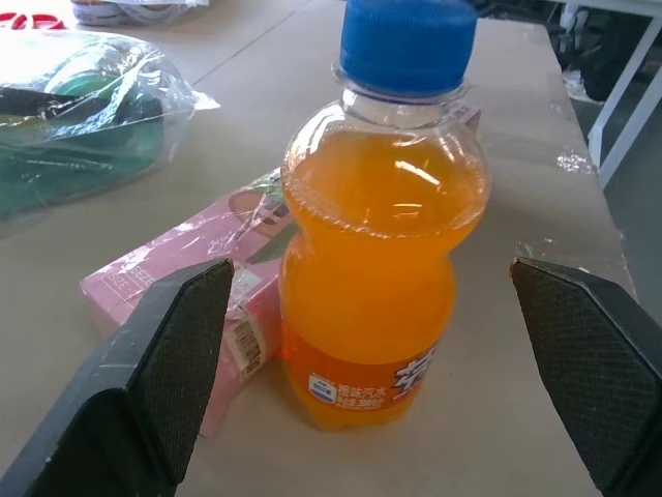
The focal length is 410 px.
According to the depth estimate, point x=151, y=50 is twenty-eight centimetres from the camera.
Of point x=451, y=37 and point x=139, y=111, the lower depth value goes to point x=451, y=37.
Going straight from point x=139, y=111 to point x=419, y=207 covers twenty-two centimetres.
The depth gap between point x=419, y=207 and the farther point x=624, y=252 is fourteen centimetres.
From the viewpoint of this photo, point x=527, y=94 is thirty-nine centimetres away.
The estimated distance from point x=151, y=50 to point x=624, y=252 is thirty-three centimetres.
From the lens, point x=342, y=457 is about fourteen centimetres away.
